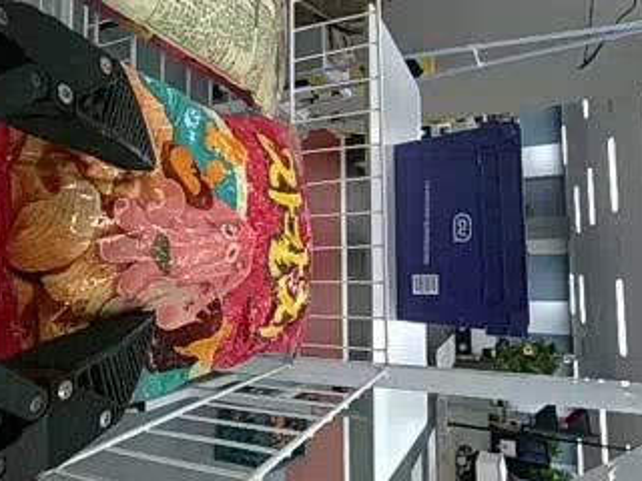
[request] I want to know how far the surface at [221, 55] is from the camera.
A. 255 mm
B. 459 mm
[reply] A
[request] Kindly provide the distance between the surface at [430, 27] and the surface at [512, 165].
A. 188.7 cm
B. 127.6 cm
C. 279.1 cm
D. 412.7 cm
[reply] B
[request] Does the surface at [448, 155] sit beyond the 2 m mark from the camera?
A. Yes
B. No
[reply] B
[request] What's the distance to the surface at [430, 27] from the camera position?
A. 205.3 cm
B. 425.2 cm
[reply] A
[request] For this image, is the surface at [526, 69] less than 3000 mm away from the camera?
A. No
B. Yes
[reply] B
